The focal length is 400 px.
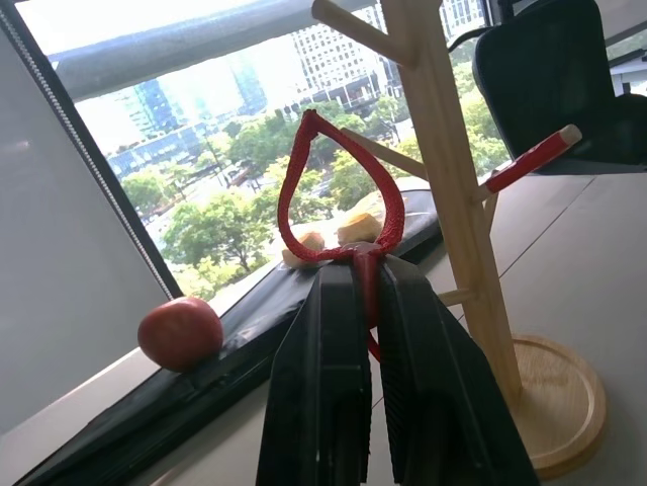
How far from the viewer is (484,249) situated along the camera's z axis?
0.237m

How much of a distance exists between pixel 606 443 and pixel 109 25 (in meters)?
0.996

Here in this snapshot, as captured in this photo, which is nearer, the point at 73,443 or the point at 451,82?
the point at 451,82

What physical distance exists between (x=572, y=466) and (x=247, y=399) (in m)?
0.285

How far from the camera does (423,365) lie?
0.063m

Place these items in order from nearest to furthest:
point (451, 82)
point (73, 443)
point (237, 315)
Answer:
1. point (451, 82)
2. point (73, 443)
3. point (237, 315)

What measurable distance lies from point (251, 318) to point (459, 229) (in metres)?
0.341

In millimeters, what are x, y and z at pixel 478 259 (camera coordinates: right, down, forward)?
(93, 9, 239)

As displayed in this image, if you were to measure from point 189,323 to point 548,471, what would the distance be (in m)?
0.348

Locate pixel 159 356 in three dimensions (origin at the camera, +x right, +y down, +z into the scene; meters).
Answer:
(-0.180, 0.125, 0.440)

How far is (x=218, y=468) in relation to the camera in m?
0.336

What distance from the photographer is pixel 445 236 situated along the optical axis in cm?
24.7

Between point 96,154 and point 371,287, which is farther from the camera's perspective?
point 96,154

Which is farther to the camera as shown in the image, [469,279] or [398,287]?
[469,279]

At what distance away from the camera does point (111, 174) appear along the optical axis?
0.738m

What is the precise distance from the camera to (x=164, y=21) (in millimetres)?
852

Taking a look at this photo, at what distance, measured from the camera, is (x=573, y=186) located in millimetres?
557

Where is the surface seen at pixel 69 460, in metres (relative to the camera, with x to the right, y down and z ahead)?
(-0.237, 0.203, 0.372)

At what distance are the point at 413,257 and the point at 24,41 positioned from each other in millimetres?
734

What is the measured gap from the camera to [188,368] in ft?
1.463

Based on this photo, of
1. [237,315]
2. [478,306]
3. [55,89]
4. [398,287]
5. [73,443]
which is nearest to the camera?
[398,287]

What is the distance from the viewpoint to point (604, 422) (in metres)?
0.238

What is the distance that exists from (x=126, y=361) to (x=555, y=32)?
1.162 metres
